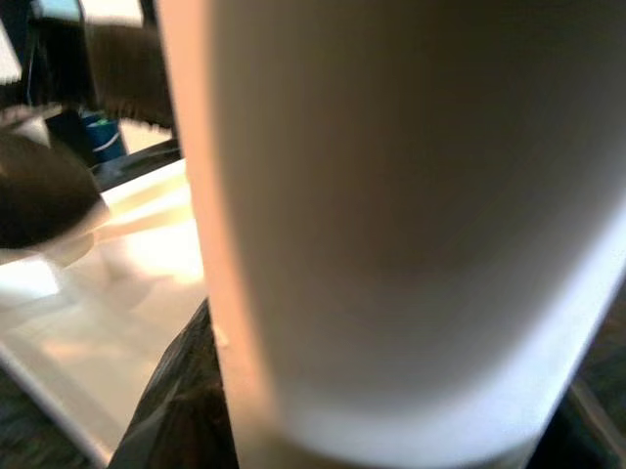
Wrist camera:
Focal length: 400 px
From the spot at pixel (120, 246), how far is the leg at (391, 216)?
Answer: 29.0 centimetres
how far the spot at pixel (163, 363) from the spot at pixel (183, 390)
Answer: 1.0 centimetres
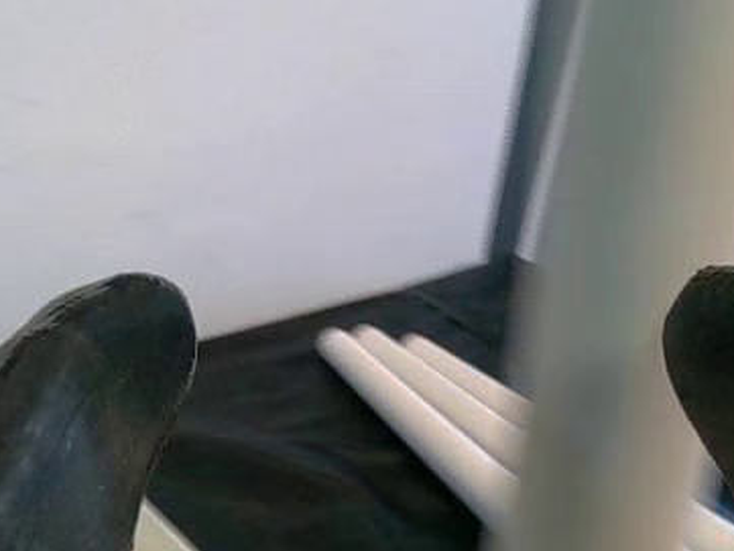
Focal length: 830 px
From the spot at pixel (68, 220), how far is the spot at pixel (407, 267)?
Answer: 37.4 centimetres
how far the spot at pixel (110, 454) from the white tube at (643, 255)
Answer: 7.0 centimetres
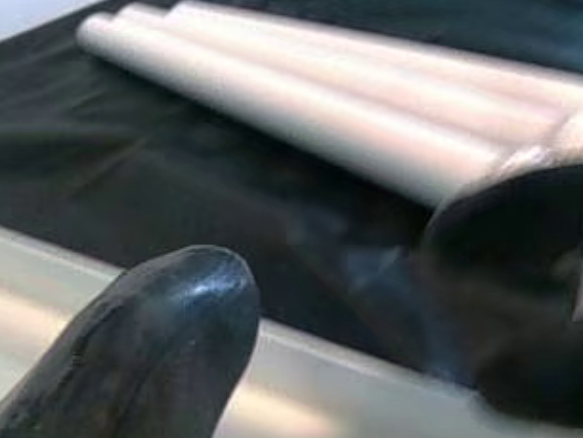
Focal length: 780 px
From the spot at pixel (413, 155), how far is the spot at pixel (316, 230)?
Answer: 6.2 centimetres
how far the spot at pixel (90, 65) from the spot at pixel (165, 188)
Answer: 17.6 centimetres
